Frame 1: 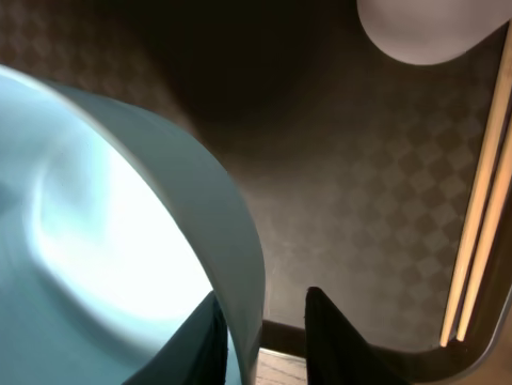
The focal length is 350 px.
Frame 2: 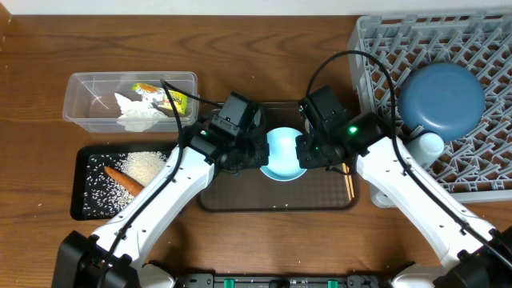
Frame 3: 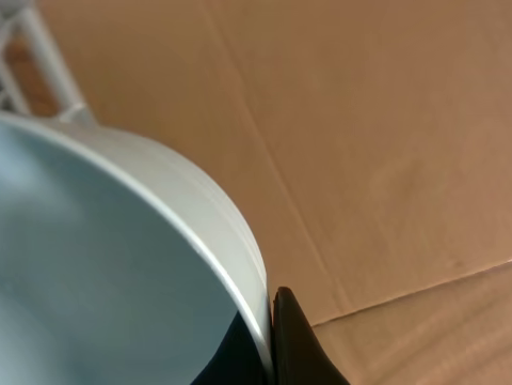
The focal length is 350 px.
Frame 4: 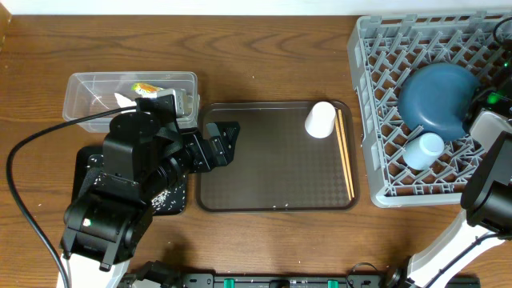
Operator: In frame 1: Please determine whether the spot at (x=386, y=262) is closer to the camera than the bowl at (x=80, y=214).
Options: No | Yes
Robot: No
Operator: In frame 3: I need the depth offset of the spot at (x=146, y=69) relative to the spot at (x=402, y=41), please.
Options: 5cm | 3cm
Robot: 5cm
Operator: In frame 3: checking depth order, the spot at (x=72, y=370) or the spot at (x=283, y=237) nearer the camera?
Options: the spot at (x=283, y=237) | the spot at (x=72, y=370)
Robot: the spot at (x=72, y=370)
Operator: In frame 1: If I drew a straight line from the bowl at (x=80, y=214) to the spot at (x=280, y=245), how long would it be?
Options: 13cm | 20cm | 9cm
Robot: 13cm
